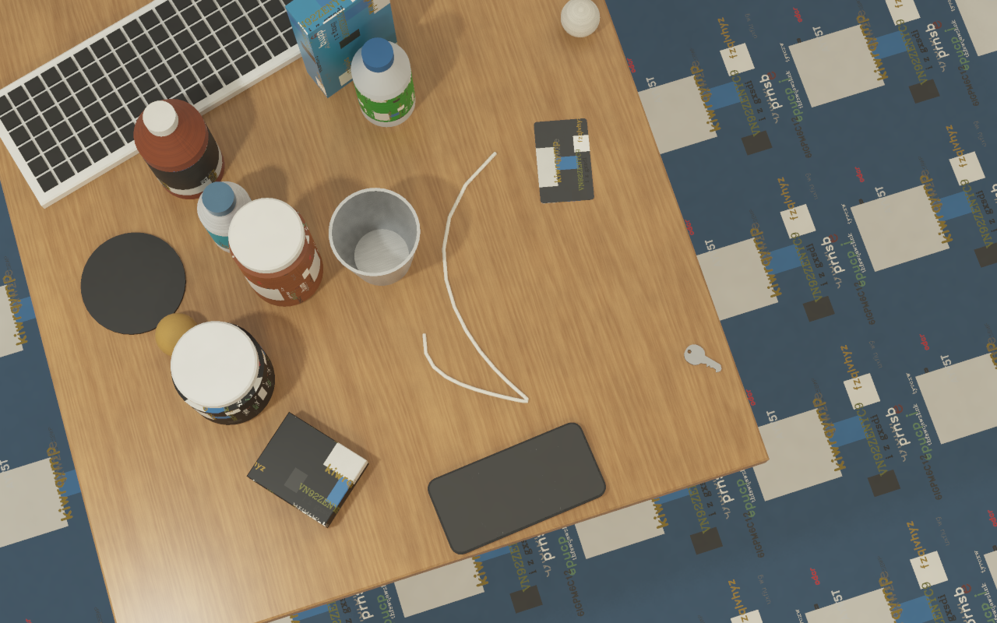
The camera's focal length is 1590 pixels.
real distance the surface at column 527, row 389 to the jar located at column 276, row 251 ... 0.9 ft
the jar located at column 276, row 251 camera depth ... 4.7 ft
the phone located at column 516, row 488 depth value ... 5.0 ft
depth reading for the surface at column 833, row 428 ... 8.0 ft
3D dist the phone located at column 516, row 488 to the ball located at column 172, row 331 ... 1.2 ft
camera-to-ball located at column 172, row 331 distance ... 5.0 ft
